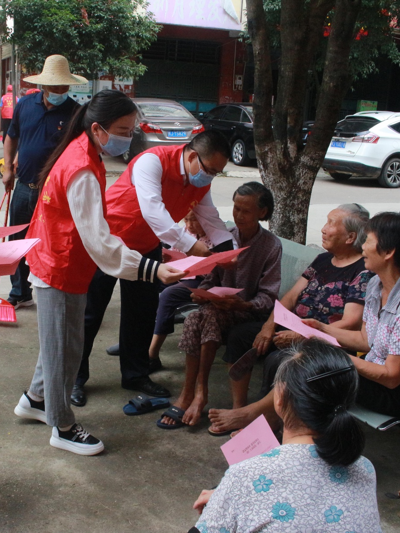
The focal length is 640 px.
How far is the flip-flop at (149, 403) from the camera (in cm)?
360.5
